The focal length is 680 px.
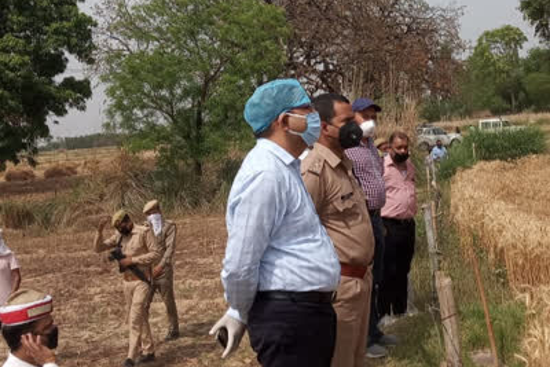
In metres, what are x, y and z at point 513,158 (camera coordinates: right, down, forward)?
(9.06, -0.93, 24.83)

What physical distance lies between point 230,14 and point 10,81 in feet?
27.8

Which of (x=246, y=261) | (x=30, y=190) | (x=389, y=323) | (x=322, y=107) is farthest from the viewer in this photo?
(x=30, y=190)

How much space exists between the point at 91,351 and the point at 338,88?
987 inches

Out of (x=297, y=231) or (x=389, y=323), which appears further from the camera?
(x=389, y=323)

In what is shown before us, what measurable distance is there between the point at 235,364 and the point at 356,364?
3547 mm

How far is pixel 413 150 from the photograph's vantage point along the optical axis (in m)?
20.1

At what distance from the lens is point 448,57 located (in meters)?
34.1

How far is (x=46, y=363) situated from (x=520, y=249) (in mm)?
5712

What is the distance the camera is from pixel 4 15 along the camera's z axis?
25.9m

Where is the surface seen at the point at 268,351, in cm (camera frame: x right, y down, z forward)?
(-2, 76, 312)

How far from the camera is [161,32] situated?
72.9 feet

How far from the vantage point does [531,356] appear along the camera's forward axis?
3714 mm

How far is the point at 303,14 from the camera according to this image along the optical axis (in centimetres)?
3106

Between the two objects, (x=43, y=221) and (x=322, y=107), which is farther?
(x=43, y=221)

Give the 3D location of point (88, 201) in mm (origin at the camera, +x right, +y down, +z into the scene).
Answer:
(-5855, 547, 22338)

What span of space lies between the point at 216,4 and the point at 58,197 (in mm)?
8029

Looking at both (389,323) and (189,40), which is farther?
(189,40)

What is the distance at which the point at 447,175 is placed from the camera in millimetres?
22876

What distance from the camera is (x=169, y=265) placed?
827cm

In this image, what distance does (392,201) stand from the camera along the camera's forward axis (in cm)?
735

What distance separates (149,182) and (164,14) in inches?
215

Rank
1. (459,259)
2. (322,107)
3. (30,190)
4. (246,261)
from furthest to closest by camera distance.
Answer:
(30,190)
(459,259)
(322,107)
(246,261)
